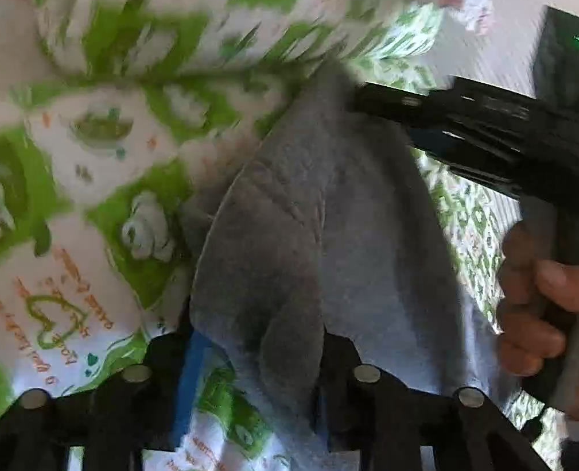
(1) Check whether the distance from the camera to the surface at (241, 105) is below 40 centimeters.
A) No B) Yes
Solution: B)
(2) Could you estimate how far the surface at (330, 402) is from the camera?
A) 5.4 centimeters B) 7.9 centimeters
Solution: B)
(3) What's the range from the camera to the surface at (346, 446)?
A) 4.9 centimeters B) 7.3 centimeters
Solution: B)
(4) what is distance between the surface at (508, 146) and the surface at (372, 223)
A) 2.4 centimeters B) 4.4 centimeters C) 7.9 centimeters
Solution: C)
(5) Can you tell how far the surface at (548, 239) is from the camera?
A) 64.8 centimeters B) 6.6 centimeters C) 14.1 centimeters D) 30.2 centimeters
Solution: C)
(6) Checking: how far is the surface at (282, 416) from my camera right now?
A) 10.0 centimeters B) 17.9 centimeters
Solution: A)
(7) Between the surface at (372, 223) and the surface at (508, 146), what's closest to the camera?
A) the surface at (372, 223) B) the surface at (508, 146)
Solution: B)
